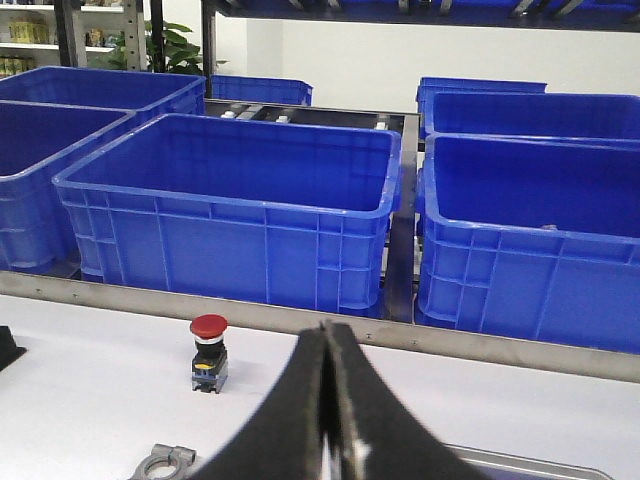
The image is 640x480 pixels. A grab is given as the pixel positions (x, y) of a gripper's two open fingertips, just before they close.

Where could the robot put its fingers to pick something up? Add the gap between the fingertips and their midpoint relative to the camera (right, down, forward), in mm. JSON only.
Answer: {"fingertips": [[181, 352], [238, 346]], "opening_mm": 58, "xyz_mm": [-113, 127, 521]}

